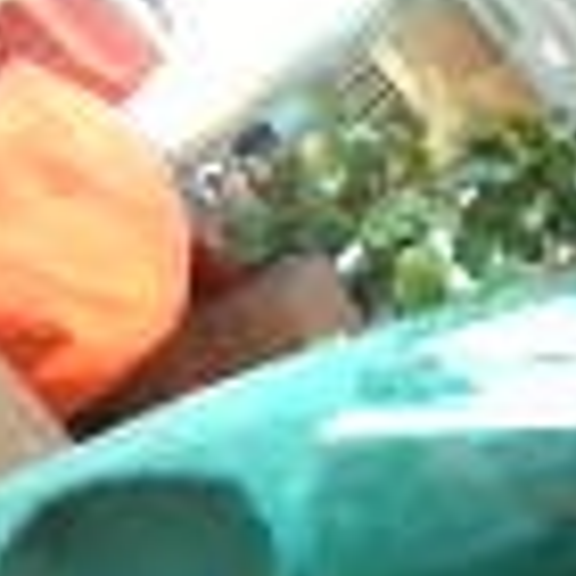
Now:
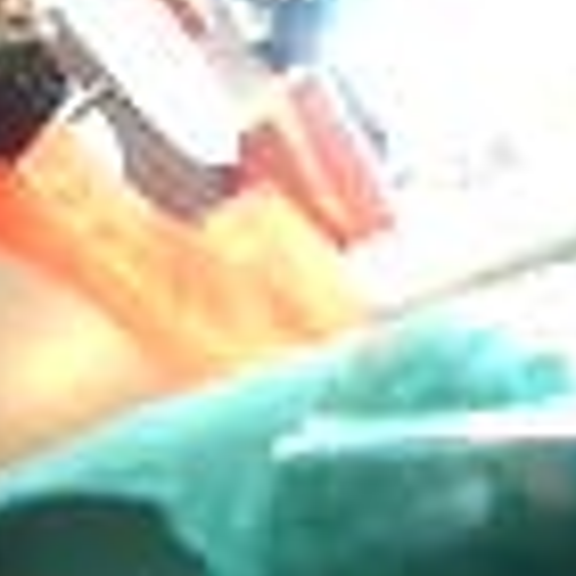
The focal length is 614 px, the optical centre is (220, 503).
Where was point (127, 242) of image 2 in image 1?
out of view
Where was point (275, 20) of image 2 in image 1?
out of view
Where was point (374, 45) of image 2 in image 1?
out of view
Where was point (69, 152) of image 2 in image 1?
out of view
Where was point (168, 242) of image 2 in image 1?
out of view
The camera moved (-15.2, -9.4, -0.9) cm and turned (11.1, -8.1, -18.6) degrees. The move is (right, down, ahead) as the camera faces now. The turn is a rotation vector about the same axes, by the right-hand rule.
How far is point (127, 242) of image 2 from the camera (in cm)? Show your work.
Match in image 1: out of view, so can't triangulate
Depth by eye ~ 141.0 cm
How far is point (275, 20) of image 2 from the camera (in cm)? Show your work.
Match in image 1: out of view, so can't triangulate
Depth by eye ~ 459.7 cm
